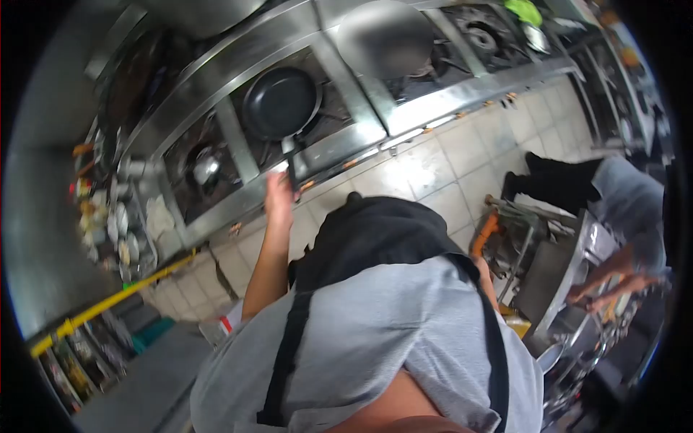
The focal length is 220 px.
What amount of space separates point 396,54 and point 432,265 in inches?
22.97

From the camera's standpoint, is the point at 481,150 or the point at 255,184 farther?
the point at 481,150

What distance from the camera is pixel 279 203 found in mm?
477

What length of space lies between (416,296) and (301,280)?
0.134 meters

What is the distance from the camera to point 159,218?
0.602 metres

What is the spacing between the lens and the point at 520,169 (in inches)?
45.67

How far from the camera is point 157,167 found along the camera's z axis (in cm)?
60.8

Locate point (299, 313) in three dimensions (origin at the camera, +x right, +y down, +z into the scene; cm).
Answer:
(-4.2, 9.7, 20.2)

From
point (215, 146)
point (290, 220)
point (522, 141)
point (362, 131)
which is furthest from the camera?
point (522, 141)

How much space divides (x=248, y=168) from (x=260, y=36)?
1.455 feet

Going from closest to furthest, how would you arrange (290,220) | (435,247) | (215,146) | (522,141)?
(435,247) → (290,220) → (215,146) → (522,141)

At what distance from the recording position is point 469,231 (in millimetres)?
1264

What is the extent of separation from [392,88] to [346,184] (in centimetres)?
78.3

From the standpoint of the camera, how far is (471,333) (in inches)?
6.76

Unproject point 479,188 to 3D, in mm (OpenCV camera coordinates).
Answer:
(886, -170, 1227)

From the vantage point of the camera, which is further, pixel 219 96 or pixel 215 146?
pixel 215 146

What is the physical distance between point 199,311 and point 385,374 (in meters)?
2.069

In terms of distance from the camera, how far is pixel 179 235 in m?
0.637

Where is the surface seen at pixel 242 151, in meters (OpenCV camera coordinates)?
(-0.287, -0.182, 0.575)

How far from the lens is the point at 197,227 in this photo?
644 millimetres

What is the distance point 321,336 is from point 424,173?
4.080ft

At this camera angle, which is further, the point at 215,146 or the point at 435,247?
the point at 215,146

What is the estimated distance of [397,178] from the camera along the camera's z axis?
4.155 ft
